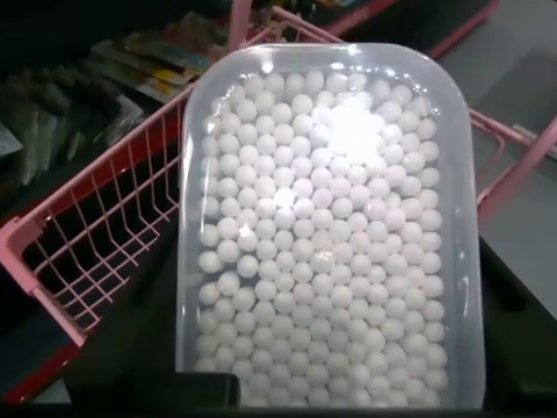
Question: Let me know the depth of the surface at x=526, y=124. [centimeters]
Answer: 163.3 centimeters

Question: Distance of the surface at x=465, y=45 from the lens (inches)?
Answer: 75.4 inches

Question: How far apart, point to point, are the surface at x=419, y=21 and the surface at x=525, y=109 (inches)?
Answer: 24.1 inches

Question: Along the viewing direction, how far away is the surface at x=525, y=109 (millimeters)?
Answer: 1686 millimeters

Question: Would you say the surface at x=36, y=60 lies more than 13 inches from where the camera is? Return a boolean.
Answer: True

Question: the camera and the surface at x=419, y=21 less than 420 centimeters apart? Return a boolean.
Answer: True

